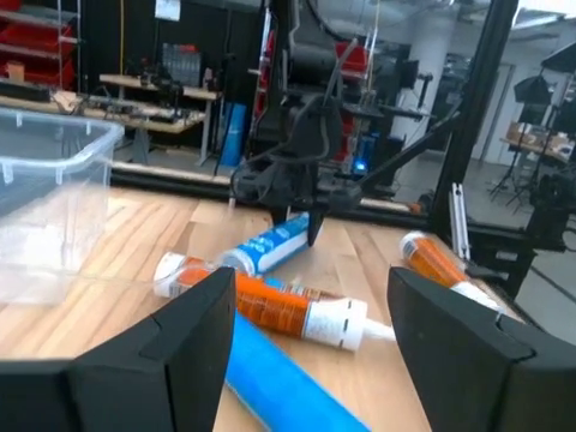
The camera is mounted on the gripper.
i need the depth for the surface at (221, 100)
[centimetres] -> 421.0 centimeters
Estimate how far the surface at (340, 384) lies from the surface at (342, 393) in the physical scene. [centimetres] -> 1.0 centimeters
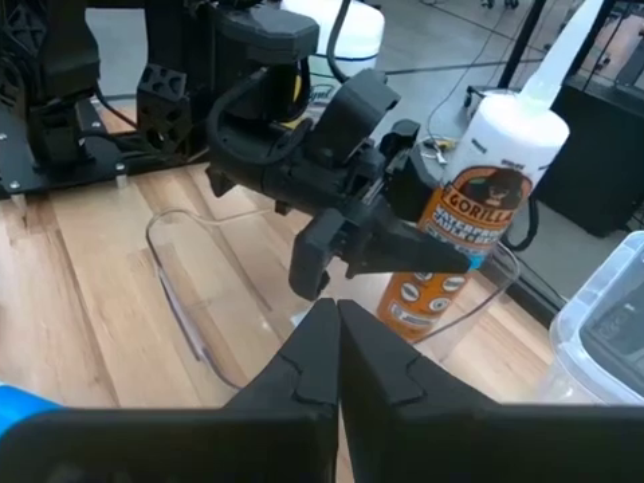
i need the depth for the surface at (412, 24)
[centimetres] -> 462.7 centimeters
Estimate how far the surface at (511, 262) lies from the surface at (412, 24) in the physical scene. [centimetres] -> 478.9 centimeters
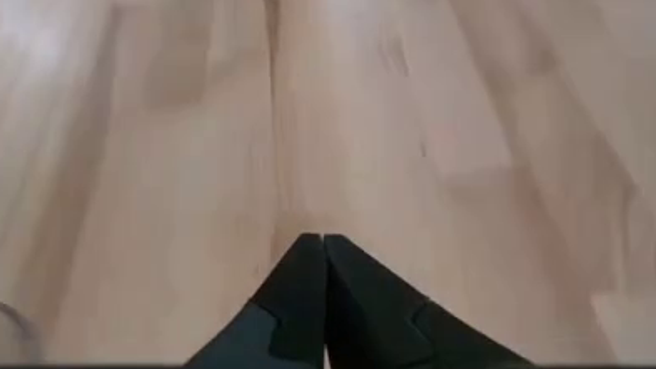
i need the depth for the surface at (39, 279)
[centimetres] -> 27.9 centimeters
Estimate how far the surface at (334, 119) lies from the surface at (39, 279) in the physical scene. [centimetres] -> 19.4 centimeters
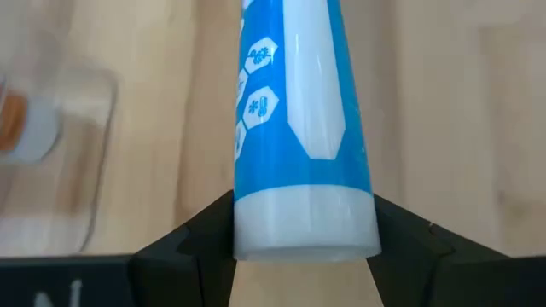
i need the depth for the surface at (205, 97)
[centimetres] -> 19.2 centimeters
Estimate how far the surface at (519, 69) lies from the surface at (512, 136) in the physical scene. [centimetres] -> 4.1 centimeters
